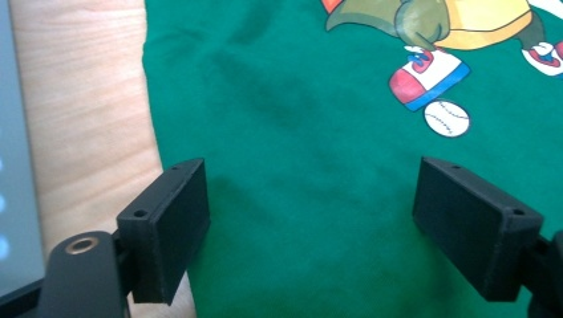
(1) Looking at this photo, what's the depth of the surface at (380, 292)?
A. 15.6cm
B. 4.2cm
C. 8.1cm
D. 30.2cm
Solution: C
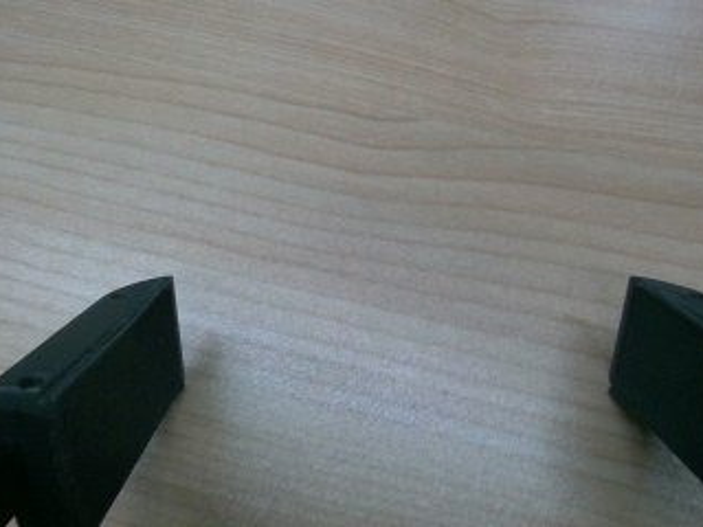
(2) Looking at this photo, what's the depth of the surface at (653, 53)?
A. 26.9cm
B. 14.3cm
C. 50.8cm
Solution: B
